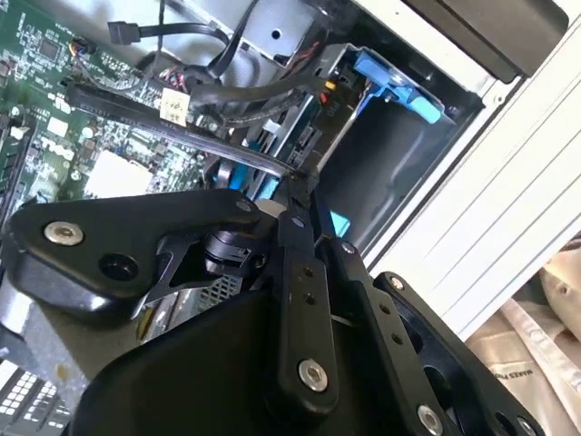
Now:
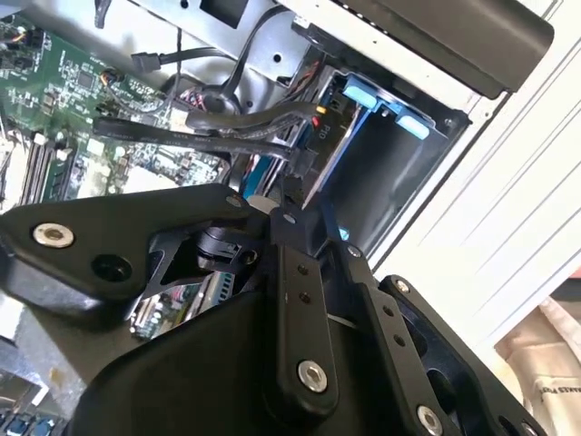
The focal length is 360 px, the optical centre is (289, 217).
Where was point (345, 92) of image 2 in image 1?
[356, 67]
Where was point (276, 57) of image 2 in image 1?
[275, 34]
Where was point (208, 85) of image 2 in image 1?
[190, 65]
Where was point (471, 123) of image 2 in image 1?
[484, 107]
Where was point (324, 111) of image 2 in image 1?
[333, 87]
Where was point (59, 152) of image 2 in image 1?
[14, 129]
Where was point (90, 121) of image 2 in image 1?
[52, 96]
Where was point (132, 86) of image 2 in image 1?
[104, 61]
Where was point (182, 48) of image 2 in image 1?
[165, 21]
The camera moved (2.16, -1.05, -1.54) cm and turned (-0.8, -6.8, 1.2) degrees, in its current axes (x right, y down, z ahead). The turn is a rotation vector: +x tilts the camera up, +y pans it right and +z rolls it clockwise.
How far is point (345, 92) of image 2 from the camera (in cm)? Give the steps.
Match in image 1: (356, 67)
Lens distortion: small
With the camera's turn undone = (356, 67) rotated by (0.8, 6.8, -1.2) degrees = (399, 55)
Parallax in x = 399 - 345 = 54 px
Pixels from centre = 399 - 289 = 110 px
Depth = (focal length · move right - pixels from centre · move ahead) / parallax = (360 · 2.16 - 110 · (-1.54)) / 54 = (777.6 - (-169.4)) / 54 = 947 / 54 = 17.5 cm
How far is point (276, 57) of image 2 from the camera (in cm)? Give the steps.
Match in image 1: (275, 34)
Lens distortion: small
With the camera's turn undone = (275, 34) rotated by (0.8, 6.8, -1.2) degrees = (314, 27)
Parallax in x = 314 - 276 = 38 px
Pixels from centre = 314 - 289 = 25 px
Depth = (focal length · move right - pixels from centre · move ahead) / parallax = (360 · 2.16 - 25 · (-1.54)) / 38 = (777.6 - (-38.5)) / 38 = 816.1 / 38 = 21.5 cm
